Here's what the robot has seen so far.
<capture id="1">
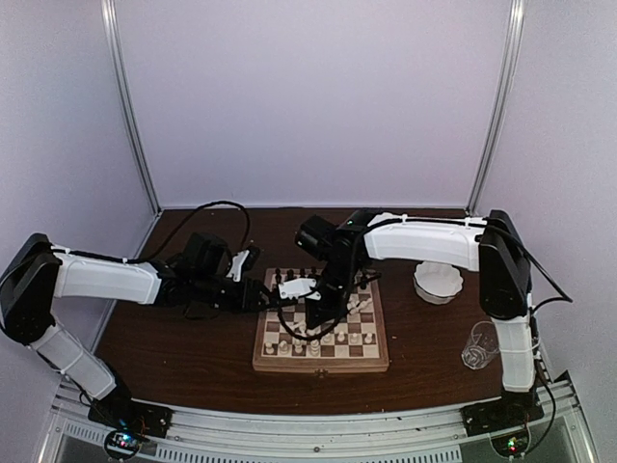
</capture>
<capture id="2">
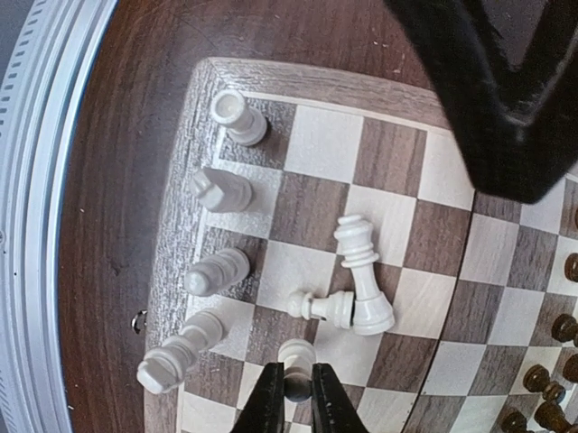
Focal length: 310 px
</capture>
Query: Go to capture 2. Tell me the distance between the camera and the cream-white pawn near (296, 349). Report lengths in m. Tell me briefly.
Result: Estimated at 0.107 m.
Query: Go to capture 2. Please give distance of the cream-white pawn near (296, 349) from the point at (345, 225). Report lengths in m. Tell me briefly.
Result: It comes to 0.051 m.
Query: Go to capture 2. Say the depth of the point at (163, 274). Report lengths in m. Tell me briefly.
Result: Estimated at 0.138 m.
